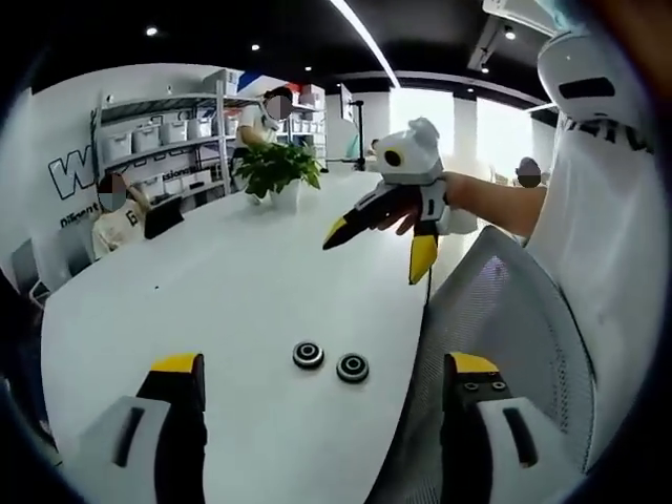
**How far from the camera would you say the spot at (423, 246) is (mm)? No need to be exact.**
210 mm

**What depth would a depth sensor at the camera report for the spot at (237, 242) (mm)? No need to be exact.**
654 mm

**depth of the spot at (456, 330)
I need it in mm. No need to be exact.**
266 mm

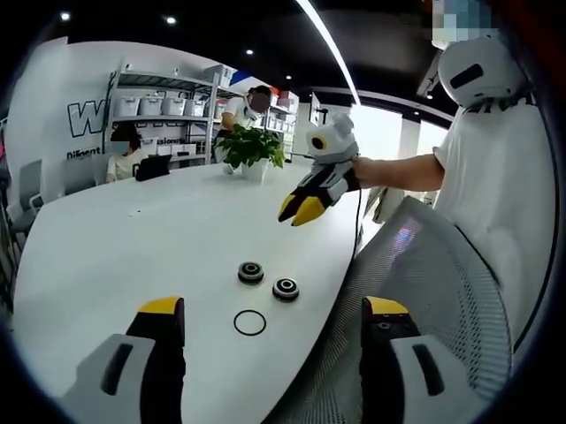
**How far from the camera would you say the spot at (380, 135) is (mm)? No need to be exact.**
4595 mm

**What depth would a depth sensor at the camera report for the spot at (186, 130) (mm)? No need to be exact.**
2575 mm

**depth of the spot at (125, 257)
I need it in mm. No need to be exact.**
279 mm

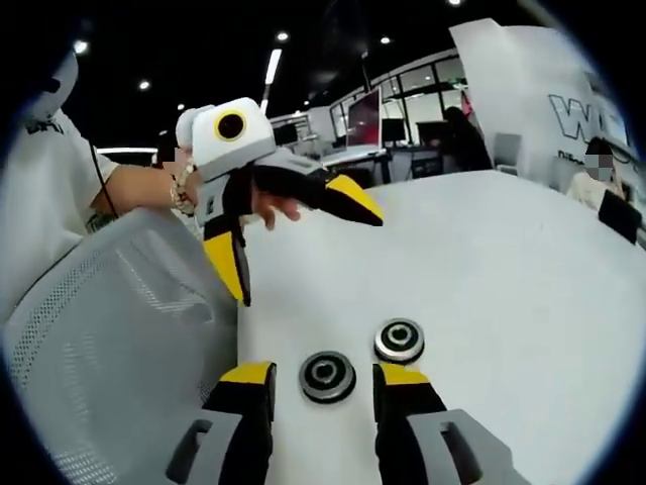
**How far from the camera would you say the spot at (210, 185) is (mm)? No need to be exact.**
161 mm

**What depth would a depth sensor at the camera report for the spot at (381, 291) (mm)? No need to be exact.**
238 mm

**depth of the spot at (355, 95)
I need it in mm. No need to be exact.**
4019 mm

